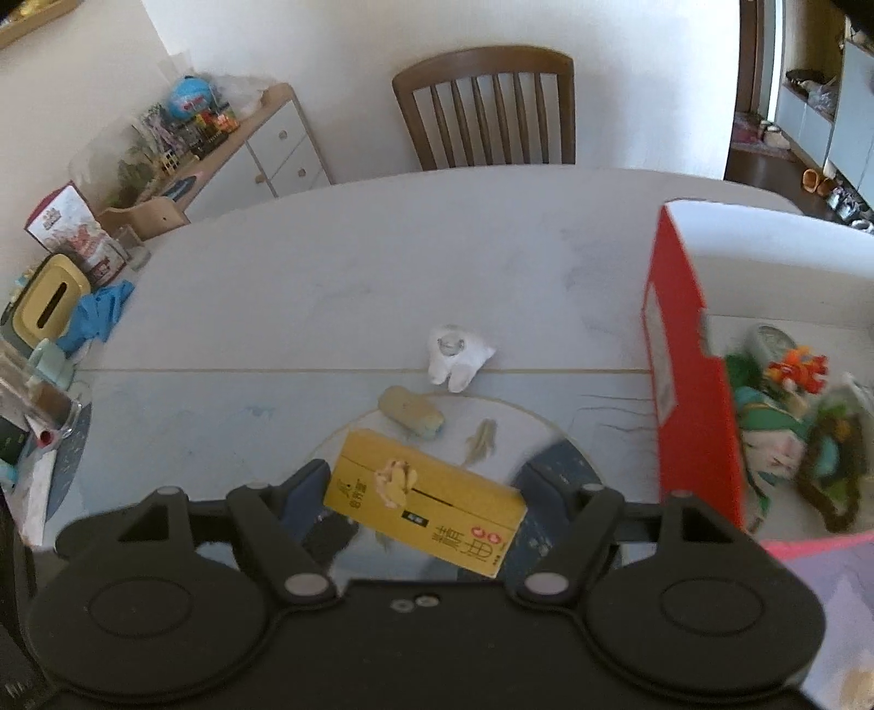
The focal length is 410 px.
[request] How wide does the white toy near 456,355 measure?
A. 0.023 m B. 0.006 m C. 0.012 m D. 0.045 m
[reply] D
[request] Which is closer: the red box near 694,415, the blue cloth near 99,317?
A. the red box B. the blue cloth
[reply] A
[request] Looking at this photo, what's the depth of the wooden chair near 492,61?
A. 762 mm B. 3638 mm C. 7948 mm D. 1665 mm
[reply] A
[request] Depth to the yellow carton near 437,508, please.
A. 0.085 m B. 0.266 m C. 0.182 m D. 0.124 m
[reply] D
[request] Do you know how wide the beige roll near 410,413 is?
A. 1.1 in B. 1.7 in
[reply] A
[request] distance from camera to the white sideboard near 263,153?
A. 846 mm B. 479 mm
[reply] A
